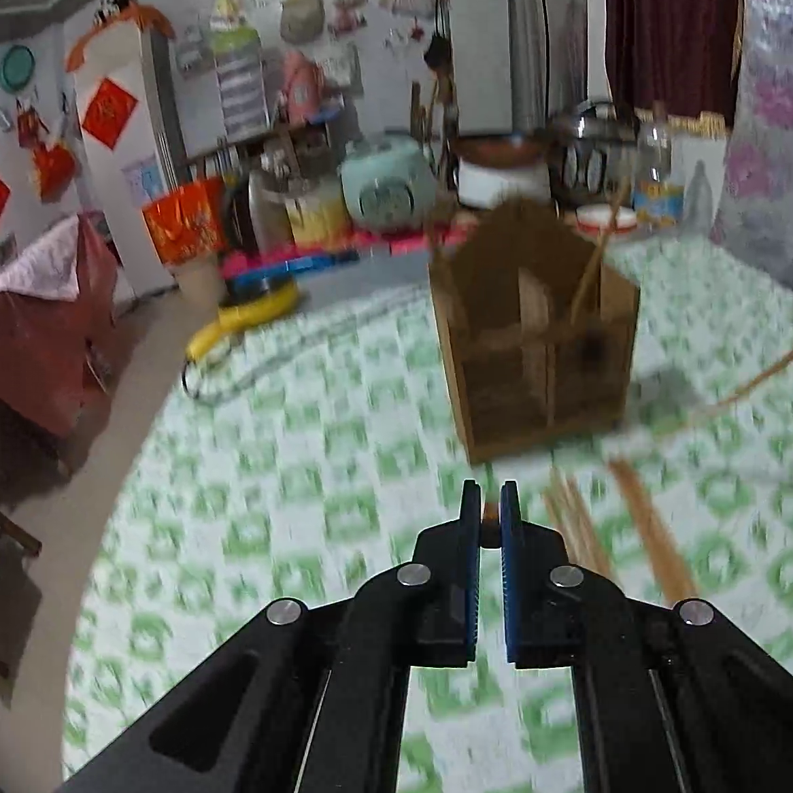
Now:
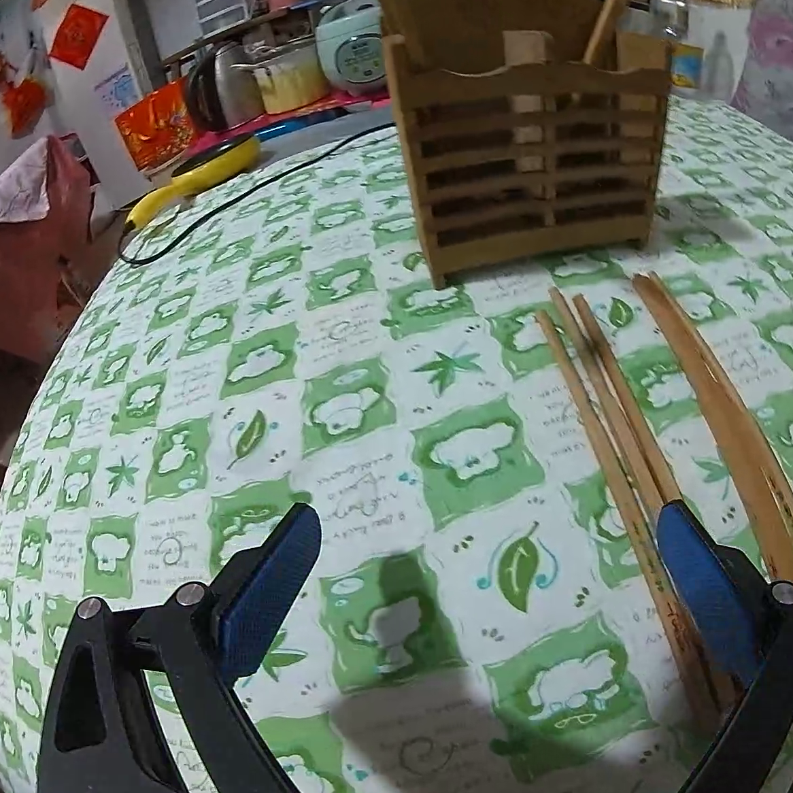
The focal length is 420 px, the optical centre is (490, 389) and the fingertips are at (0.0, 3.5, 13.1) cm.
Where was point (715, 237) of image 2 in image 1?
[675, 407]
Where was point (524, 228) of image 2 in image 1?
[532, 429]
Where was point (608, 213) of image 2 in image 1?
[591, 409]
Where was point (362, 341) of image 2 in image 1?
[424, 508]
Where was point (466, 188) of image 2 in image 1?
[494, 403]
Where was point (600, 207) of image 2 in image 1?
[585, 404]
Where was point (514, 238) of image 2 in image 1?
[526, 437]
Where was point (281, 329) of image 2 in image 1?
[363, 493]
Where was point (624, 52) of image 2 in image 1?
[606, 285]
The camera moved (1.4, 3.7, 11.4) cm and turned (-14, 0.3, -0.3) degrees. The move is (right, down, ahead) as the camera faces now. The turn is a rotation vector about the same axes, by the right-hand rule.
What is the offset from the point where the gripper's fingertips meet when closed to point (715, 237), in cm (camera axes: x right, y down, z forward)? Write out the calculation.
Same point in image 1: (675, 407)
Lens distortion: too large to triangulate
Depth by eye: about 25.3 cm
Right of the camera: about 16.0 cm
Down from the camera: about -10.8 cm
From the fingertips = (right, down, depth) - fingertips = (16.0, -10.8, 25.3) - (0.0, 3.5, 13.1) = (16.0, -14.3, 12.2) cm
Would closing now pinch that exact spot? no
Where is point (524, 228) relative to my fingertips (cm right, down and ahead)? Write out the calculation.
Same point in image 1: (532, 429)
Lens distortion: too large to triangulate
Depth by eye: about 21.7 cm
Right of the camera: about 1.8 cm
Down from the camera: about -8.8 cm
From the fingertips = (right, down, depth) - fingertips = (1.8, -8.8, 21.7) - (0.0, 3.5, 13.1) = (1.8, -12.3, 8.6) cm
Would closing now pinch that exact spot? no
